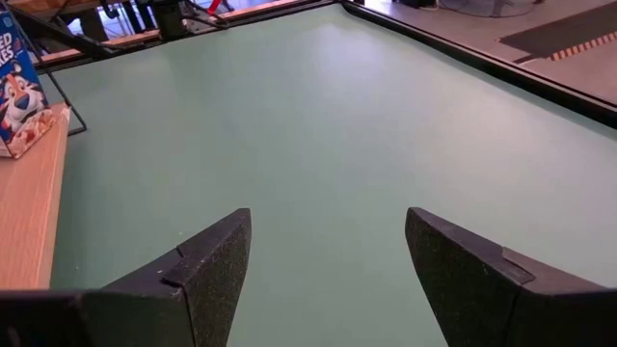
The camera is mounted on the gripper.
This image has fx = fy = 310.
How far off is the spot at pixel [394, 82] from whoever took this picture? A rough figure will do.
0.45 m
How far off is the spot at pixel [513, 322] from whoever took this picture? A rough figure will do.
0.06 m
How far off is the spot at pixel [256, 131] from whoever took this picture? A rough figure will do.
0.40 m
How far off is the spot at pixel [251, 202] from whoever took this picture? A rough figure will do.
0.31 m
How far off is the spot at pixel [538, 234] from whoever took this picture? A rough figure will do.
0.25 m
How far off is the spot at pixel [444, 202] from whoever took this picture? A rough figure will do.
0.28 m
